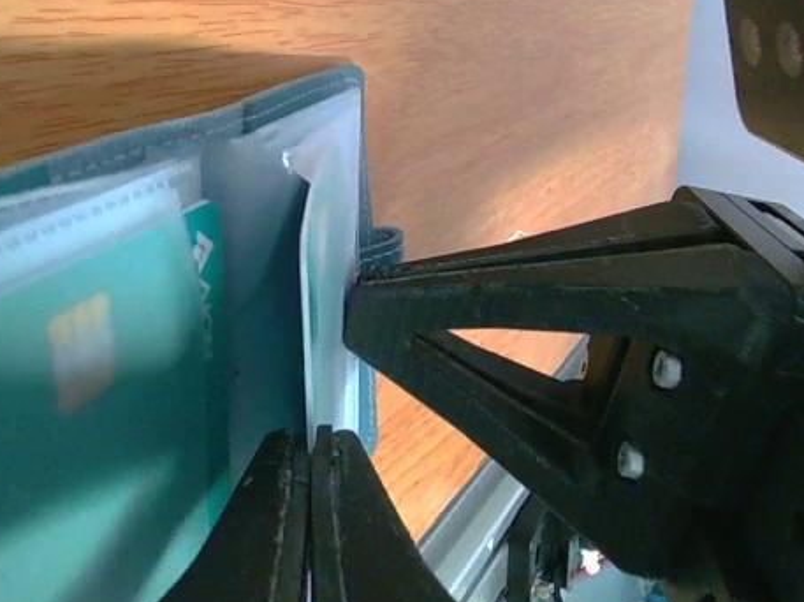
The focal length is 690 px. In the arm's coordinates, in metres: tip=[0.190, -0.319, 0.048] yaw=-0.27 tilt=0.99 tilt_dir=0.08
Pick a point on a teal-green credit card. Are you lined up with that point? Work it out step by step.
Teal-green credit card: at (7, 481)
Going straight down, the gripper lands at: (172, 418)
Error right in the picture ≈ -0.029 m
Error up in the picture ≈ 0.002 m
Picture right, in the arm's axes = (cos(yaw), sin(yaw)) = (cos(-0.27), sin(-0.27)) = (0.964, -0.267)
Picture up, in the arm's axes = (-sin(yaw), cos(yaw)) = (0.267, 0.964)
Move = error right * picture right + error up * picture up = -0.029 * (0.964, -0.267) + 0.002 * (0.267, 0.964) = (-0.027, 0.010) m
Goal = tip + move = (0.190, -0.319) + (-0.027, 0.010) = (0.163, -0.309) m
Length of the move = sqrt((-0.027)^2 + 0.010^2) = 0.029 m
Lined up (within 0.02 m)? 0.029 >= 0.02, so no
